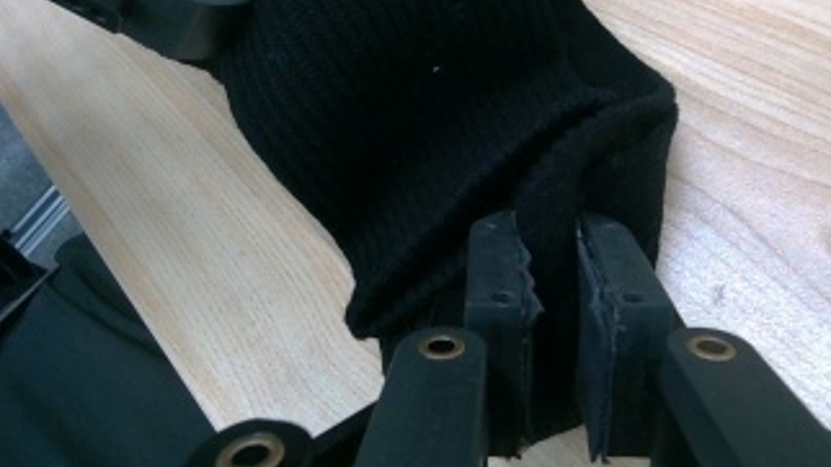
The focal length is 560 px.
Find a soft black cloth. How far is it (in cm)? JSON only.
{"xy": [442, 99], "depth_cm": 10.8}
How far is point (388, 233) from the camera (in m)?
0.109
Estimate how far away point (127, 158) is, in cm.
20.1
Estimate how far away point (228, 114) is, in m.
0.193
